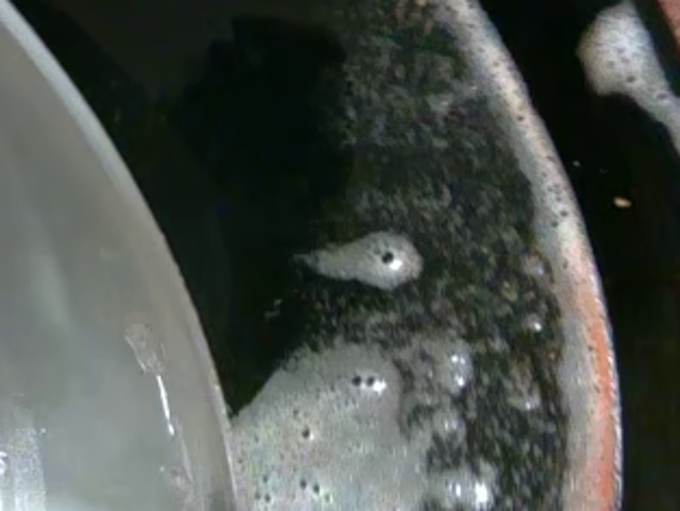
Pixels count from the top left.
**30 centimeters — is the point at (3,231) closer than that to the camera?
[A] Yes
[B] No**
[A]

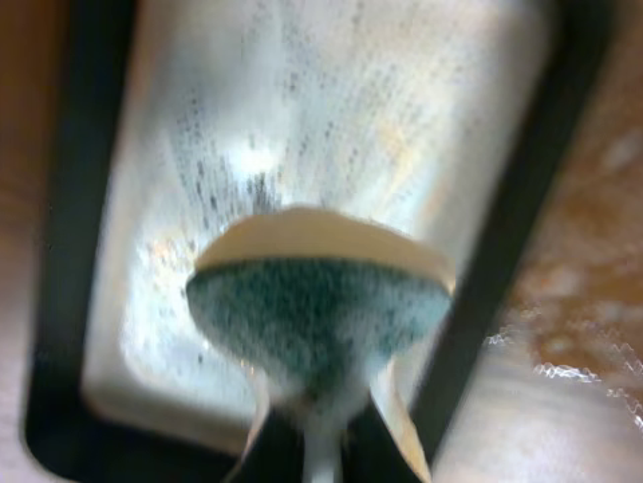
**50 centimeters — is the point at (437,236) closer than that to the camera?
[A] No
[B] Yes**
[B]

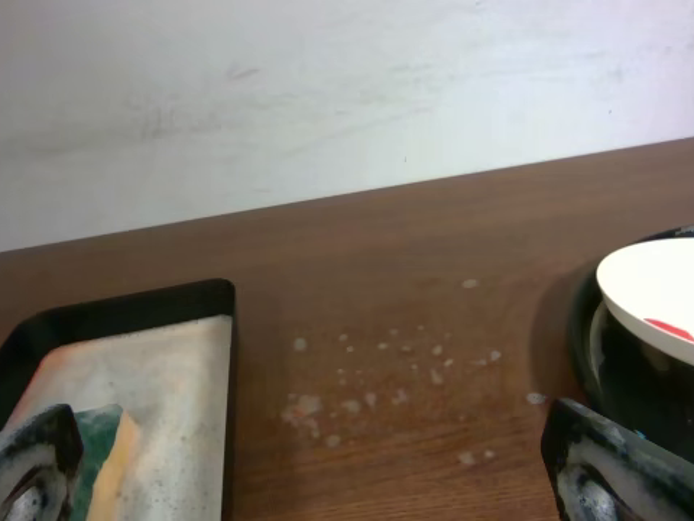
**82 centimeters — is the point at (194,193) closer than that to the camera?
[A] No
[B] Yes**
[B]

